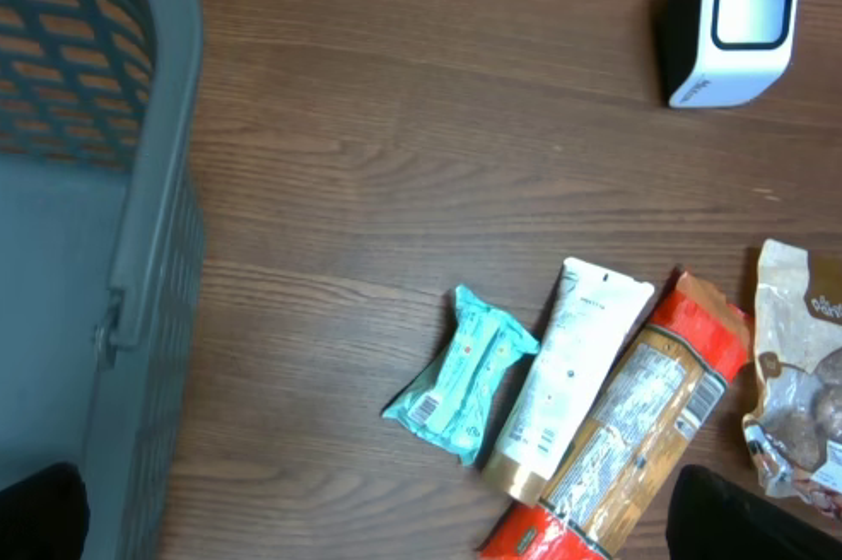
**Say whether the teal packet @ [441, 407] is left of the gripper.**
No.

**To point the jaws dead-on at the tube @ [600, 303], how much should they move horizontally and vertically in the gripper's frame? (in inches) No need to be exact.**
The in-plane displacement from the gripper axis to the tube @ [600, 303] amounts to 8 in to the right and 5 in down.

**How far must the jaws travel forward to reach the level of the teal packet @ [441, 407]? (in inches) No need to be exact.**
The forward offset of the teal packet @ [441, 407] from the gripper's fingertips along the approach axis is 11 in.

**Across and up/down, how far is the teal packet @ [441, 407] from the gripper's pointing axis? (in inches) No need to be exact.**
To line the gripper up with the teal packet @ [441, 407] in its own frame, it should move 2 in to the right and 8 in down.

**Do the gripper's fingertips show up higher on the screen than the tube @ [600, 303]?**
No.

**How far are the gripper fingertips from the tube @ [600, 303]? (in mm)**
The distance from the fingertips to the tube @ [600, 303] is 418 mm.

